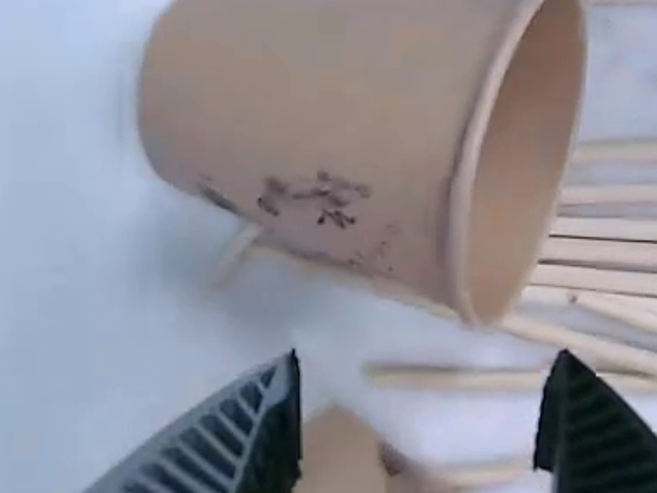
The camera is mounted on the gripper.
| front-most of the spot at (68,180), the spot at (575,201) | The spot at (575,201). |
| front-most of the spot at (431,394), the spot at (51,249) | The spot at (431,394). |
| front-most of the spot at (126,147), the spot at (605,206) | The spot at (605,206). |
